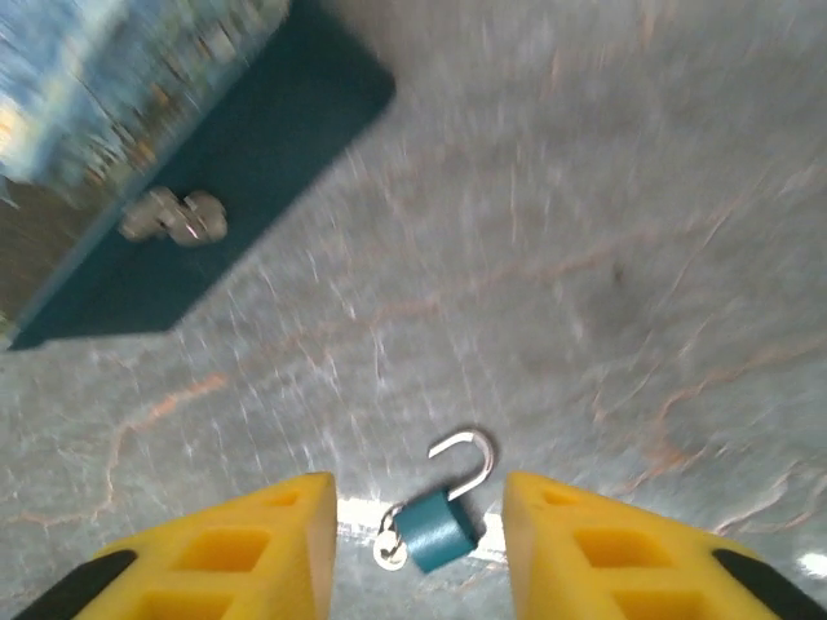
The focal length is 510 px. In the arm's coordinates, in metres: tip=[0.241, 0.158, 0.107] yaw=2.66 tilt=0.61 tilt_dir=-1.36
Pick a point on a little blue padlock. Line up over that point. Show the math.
Little blue padlock: at (433, 532)
Spot straight below the gripper: (529, 403)
Gap right in the image ≈ -0.031 m
Gap up in the image ≈ -0.047 m
Image right, in the arm's axes = (cos(yaw), sin(yaw)) = (cos(2.66), sin(2.66)) = (-0.886, 0.463)
Image up, in the arm's axes = (-sin(yaw), cos(yaw)) = (-0.463, -0.886)
Move = gap right · image right + gap up · image up = -0.031 · (-0.886, 0.463) + (-0.047) · (-0.463, -0.886) = (0.049, 0.027) m
New position = tip + move = (0.241, 0.158) + (0.049, 0.027) = (0.290, 0.185) m
Length of the move = √(0.049² + 0.027²) = 0.056 m
Lined up already (within 0.02 m)? 0.056 ≥ 0.02, so no
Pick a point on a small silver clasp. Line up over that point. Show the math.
Small silver clasp: at (175, 217)
Spot straight below the gripper: (529, 403)
Gap right in the image ≈ -0.110 m
Gap up in the image ≈ 0.066 m
Image right, in the arm's axes = (cos(yaw), sin(yaw)) = (cos(2.66), sin(2.66)) = (-0.886, 0.463)
Image up, in the arm's axes = (-sin(yaw), cos(yaw)) = (-0.463, -0.886)
Move = gap right · image right + gap up · image up = -0.110 · (-0.886, 0.463) + 0.066 · (-0.463, -0.886) = (0.067, -0.109) m
New position = tip + move = (0.241, 0.158) + (0.067, -0.109) = (0.308, 0.049) m
Length of the move = √(0.067² + (-0.109)²) = 0.128 m
Lined up already (within 0.02 m)? 0.128 ≥ 0.02, so no
